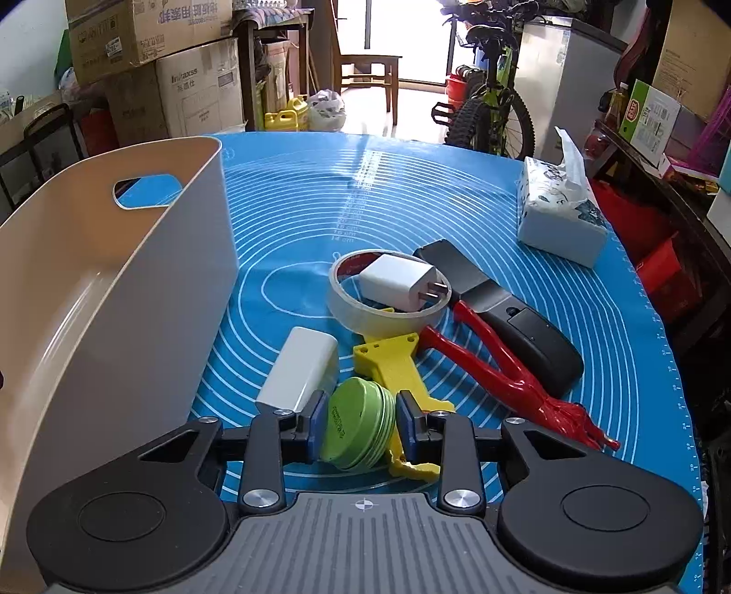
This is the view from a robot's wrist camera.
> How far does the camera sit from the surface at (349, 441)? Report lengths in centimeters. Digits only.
15.4
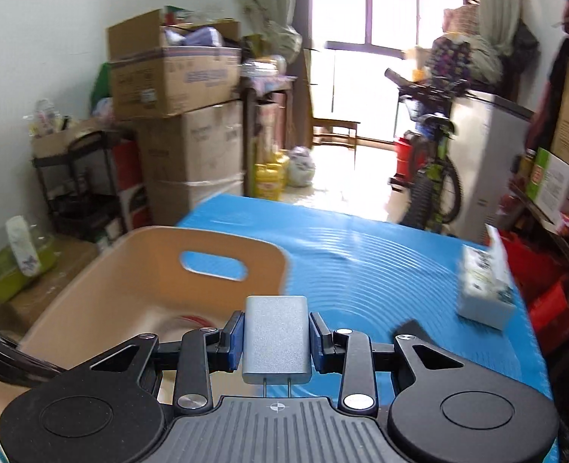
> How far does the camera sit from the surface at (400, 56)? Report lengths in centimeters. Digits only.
240.4
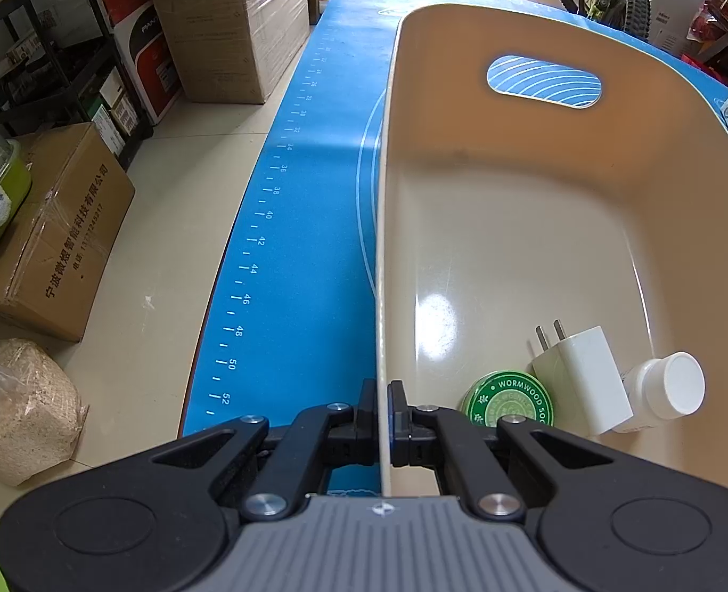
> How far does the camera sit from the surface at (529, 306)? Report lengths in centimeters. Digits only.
22.3
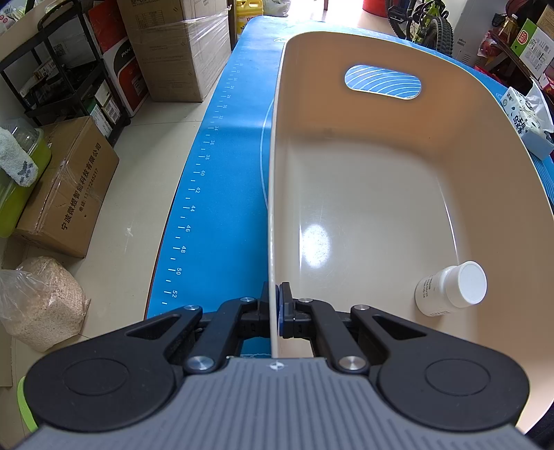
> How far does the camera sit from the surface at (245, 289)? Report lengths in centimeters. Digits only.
20.2
